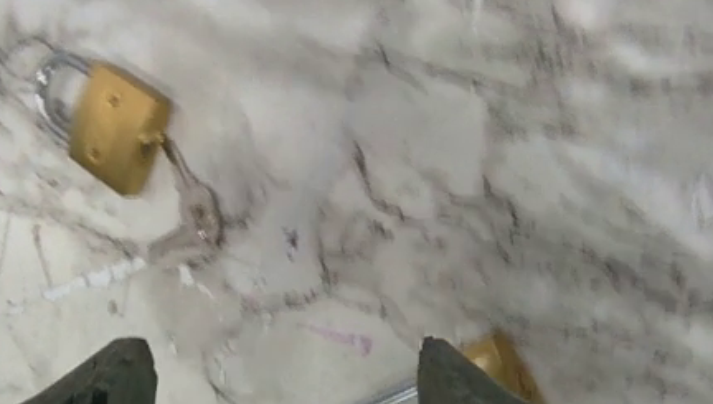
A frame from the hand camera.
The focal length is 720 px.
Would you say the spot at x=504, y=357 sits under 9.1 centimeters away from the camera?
No.

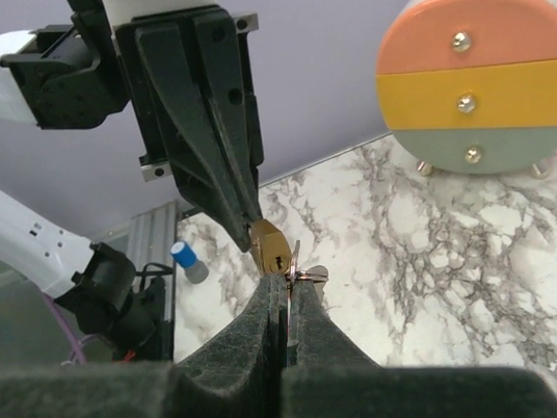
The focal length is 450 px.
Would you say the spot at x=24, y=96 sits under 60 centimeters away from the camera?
Yes.

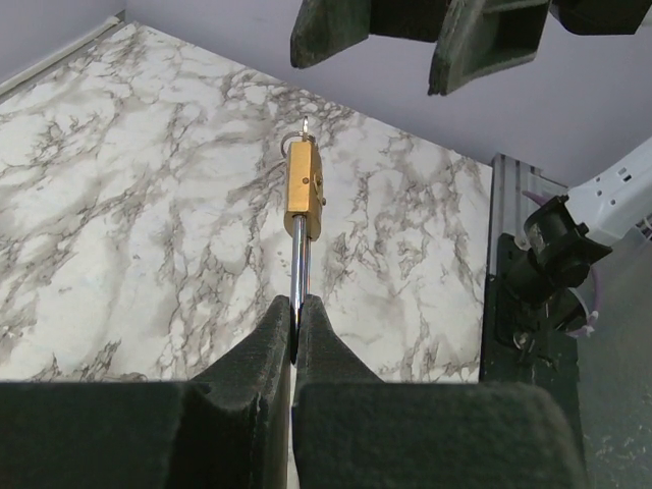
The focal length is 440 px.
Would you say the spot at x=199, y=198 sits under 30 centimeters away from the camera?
No.

